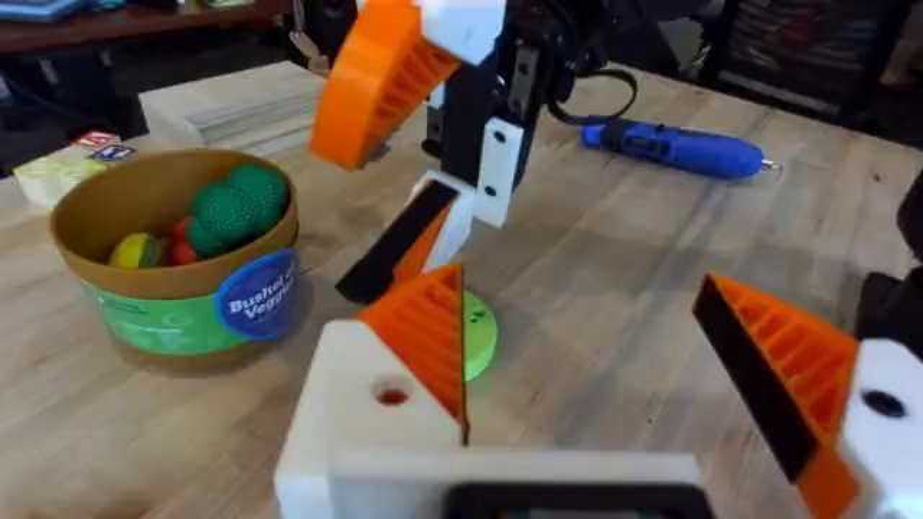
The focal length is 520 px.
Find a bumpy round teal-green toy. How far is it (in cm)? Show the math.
Pixel: (238, 203)
Endpoints: (188, 236), (285, 181)
Size in pixels = sqrt((285 - 188)^2 + (236 - 181)^2) = 112 px
Physical size ≈ 7.0 cm
Distance from the camera = focal length * physical size / size in pixels = 520 * 7.0 / 112 = 32.5 cm
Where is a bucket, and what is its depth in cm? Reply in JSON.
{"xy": [196, 316], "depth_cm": 31.3}
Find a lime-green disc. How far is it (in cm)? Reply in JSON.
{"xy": [482, 332], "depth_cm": 37.8}
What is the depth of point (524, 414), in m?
0.35
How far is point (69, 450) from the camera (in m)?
0.31
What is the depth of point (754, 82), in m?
1.64
